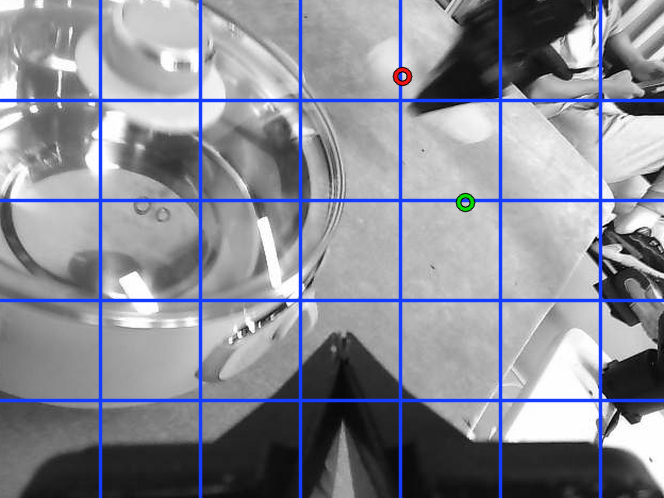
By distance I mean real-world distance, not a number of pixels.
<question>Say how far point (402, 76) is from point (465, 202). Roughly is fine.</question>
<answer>Looks like 24 cm.</answer>
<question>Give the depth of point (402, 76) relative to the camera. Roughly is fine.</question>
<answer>About 41 cm from the camera.</answer>
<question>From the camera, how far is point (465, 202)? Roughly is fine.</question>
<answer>Approximately 61 cm.</answer>
